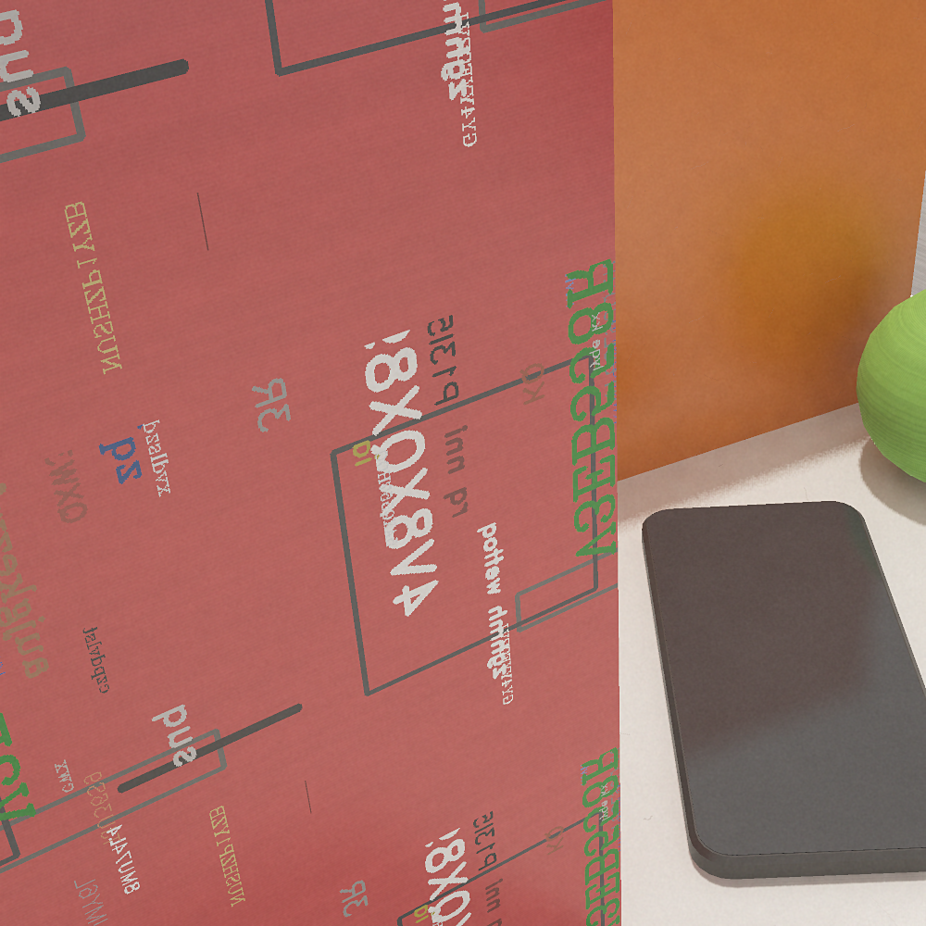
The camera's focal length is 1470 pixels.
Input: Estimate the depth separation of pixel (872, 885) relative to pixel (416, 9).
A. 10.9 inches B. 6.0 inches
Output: B
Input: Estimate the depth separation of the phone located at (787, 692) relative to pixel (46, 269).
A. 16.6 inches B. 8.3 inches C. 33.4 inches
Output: B
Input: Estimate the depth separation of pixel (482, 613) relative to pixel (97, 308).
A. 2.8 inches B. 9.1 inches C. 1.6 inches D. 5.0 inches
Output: A
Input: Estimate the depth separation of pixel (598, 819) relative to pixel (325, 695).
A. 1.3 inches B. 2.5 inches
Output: B
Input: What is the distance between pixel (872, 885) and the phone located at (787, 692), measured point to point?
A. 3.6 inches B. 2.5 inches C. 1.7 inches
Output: B
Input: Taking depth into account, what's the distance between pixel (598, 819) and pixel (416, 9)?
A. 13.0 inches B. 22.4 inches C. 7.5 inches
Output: C
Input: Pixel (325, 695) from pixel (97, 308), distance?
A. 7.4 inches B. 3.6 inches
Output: B
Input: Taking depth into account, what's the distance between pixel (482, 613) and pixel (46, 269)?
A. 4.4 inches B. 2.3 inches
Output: A
